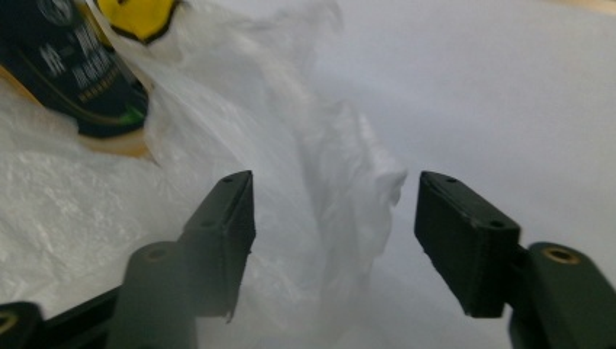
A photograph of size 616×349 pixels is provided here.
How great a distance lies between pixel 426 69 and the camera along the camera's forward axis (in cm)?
22.8

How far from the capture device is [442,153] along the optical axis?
18.4cm

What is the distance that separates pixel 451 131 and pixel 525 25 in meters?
0.134

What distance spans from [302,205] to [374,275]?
4.7 centimetres

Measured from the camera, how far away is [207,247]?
0.219ft

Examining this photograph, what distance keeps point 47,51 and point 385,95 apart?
7.20 inches

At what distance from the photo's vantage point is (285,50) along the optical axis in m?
0.255

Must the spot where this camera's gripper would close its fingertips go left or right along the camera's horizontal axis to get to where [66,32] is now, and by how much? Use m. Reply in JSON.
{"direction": "left", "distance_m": 0.109}

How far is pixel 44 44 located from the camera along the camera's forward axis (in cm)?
12.6

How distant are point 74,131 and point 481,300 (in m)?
0.179

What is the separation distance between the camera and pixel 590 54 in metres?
0.219

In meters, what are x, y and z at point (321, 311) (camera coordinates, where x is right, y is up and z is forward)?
(0.006, -0.057, 0.131)

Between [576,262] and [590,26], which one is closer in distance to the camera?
[576,262]

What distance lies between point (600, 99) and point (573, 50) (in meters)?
0.052

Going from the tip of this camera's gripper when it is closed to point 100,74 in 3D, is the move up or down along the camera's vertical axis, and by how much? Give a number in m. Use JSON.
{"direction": "up", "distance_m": 0.054}

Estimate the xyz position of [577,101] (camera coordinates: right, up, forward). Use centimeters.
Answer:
(16.9, 4.6, 19.6)

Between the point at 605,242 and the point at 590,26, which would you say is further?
the point at 590,26

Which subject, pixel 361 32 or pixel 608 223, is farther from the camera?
pixel 361 32

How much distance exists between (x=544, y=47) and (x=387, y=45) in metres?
0.112

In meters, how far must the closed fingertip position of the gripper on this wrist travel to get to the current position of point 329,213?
0.047

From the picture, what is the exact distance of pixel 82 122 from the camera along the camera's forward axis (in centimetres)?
14.7

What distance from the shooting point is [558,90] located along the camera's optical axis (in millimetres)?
202

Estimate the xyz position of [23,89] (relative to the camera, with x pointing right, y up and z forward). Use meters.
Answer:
(-0.119, 0.035, 0.131)

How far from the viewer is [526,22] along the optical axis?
248 mm

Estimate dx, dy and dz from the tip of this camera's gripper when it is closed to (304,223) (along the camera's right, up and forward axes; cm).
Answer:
(-1.0, -1.7, 4.1)

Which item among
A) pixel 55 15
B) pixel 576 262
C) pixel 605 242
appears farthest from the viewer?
pixel 605 242

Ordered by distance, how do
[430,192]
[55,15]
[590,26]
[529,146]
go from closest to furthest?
1. [430,192]
2. [55,15]
3. [529,146]
4. [590,26]
